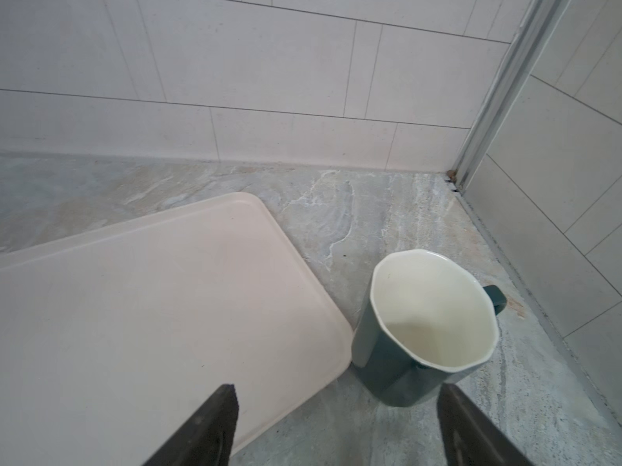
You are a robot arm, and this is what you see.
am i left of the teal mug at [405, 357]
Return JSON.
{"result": true}

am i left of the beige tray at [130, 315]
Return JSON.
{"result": false}

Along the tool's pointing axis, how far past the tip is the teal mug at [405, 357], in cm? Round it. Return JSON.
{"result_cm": 5}

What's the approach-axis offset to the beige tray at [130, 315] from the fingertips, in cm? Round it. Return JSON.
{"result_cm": 14}

